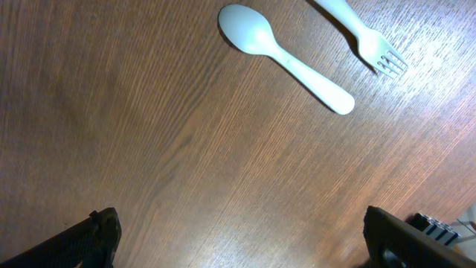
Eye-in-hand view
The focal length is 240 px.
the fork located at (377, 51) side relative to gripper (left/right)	right
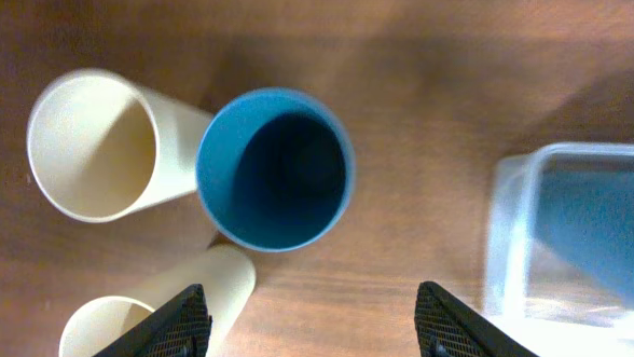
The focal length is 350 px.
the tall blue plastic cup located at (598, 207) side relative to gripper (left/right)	right
